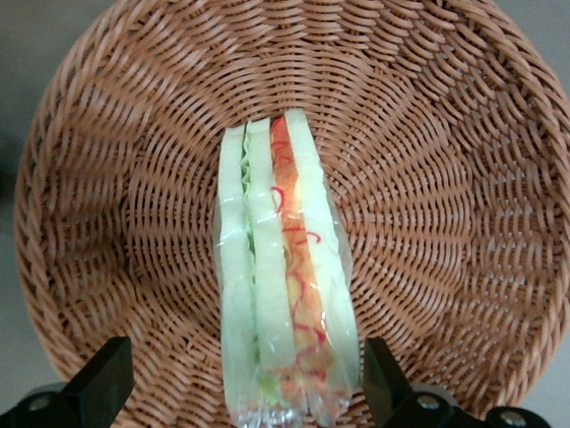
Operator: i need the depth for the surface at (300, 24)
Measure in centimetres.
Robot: Roughly 22.6 cm
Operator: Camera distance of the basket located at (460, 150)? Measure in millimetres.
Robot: Roughly 245 mm
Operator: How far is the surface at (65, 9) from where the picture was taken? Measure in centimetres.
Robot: Roughly 23.8 cm
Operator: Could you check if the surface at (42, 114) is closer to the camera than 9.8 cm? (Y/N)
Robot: N
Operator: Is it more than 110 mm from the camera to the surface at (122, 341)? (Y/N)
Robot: Y
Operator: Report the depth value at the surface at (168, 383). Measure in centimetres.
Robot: Roughly 22.6 cm
